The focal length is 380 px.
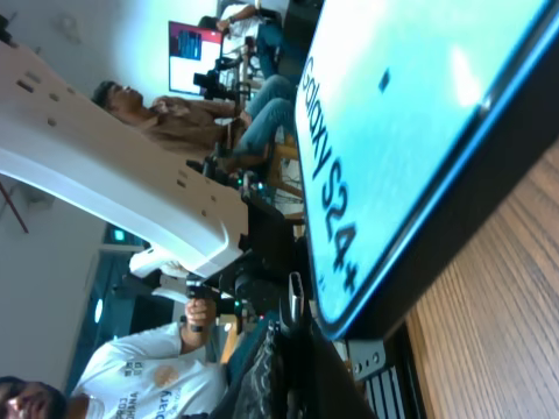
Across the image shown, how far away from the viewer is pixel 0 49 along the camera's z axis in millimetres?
218

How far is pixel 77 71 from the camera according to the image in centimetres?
369.4

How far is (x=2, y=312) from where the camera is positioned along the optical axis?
3.18 m

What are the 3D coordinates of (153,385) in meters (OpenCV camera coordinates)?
(-0.451, 0.633, 1.385)

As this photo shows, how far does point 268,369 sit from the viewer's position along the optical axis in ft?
0.23

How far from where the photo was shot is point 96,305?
3.69 metres

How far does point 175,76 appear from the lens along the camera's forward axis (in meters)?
3.30

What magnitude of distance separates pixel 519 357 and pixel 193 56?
3.44m

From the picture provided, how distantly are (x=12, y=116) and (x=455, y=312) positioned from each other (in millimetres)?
299

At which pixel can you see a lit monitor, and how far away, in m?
(195,52), 3.232 m

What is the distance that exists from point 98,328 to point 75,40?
8.970 ft

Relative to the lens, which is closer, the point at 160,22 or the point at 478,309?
the point at 478,309

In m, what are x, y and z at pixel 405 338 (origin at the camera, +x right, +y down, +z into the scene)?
(0.107, 0.108, 0.312)

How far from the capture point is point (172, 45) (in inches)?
127.43

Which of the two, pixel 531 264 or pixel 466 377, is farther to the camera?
pixel 466 377

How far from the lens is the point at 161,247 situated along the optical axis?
28.4 centimetres

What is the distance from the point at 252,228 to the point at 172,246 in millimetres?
63

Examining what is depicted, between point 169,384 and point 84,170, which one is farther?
point 169,384
